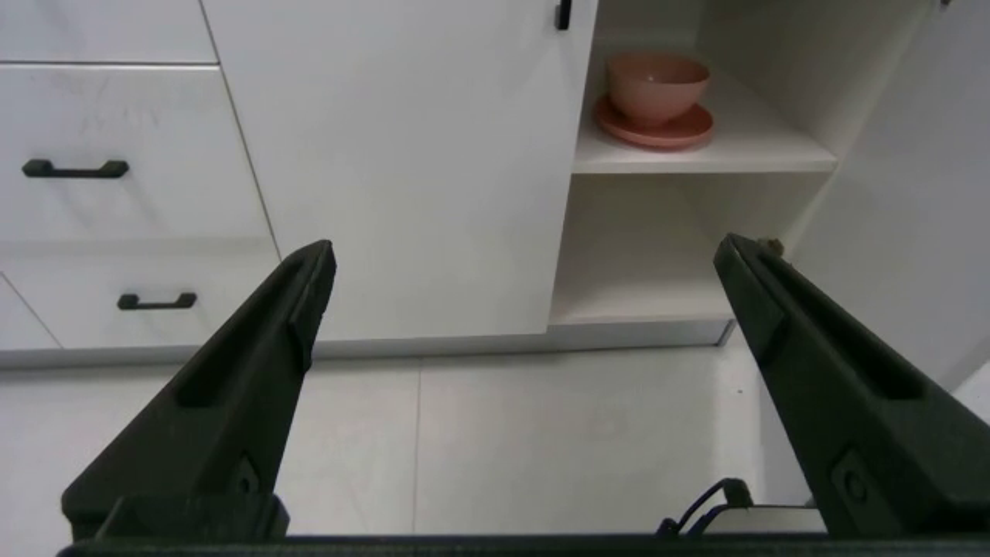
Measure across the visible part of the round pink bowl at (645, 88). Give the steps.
Actual span ≈ 12.4 cm
Edges: (610, 88), (704, 88)
Span in pixels = 704 - 610 = 94 px
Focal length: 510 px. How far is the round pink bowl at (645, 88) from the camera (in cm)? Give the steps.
Depth = focal length · actual span / span in pixels = 510 · 12.4 / 94 = 67.3 cm
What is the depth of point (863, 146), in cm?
64.9
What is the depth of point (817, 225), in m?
0.732
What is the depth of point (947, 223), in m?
0.564
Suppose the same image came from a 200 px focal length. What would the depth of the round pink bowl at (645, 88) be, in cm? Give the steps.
Depth = focal length · actual span / span in pixels = 200 · 12.4 / 94 = 26.4 cm
